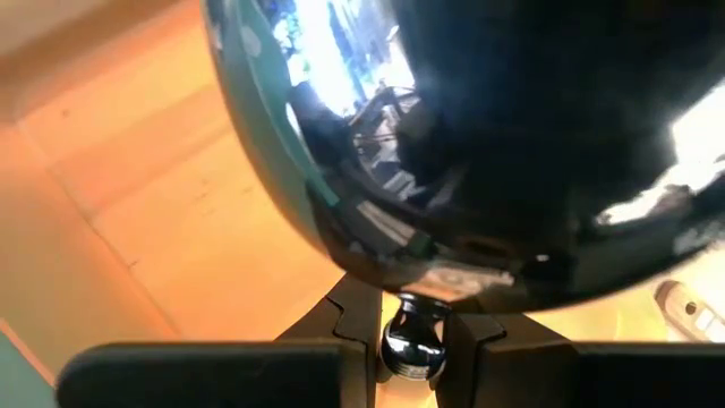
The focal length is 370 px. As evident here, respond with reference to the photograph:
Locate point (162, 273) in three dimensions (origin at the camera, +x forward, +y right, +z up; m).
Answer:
(0.169, -0.094, -0.031)

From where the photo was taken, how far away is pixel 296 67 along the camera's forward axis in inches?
2.50

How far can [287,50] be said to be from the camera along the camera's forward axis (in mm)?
63

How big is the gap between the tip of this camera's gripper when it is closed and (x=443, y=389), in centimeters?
3.7

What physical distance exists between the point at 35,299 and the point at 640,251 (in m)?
0.163

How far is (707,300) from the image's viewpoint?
9.49 inches

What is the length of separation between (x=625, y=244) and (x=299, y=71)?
0.062 m

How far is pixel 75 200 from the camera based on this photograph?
0.525 ft

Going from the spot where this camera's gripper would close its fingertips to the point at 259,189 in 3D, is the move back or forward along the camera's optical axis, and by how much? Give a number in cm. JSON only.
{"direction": "forward", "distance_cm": 6.8}

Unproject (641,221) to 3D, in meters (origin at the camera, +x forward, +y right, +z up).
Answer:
(0.060, 0.045, -0.002)

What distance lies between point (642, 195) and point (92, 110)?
0.199 metres

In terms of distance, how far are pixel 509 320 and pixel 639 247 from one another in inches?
0.97

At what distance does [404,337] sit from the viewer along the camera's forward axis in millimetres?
77

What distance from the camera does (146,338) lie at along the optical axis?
0.157 meters

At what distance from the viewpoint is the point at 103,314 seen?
14.3 centimetres

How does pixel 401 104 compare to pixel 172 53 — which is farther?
pixel 172 53

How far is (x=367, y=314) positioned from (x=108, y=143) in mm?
157

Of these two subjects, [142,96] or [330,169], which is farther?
[142,96]

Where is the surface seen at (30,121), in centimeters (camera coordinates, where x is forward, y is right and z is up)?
(15.5, -14.4, 3.7)

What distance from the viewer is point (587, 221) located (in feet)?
0.199

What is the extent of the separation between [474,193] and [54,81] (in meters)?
0.186

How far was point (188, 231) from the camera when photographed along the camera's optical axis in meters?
0.171

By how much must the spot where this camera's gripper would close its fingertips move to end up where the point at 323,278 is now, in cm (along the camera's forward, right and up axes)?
(7.6, -3.1, -1.7)

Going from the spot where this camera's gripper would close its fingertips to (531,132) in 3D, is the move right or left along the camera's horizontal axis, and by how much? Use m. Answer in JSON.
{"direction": "right", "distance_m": 0.017}
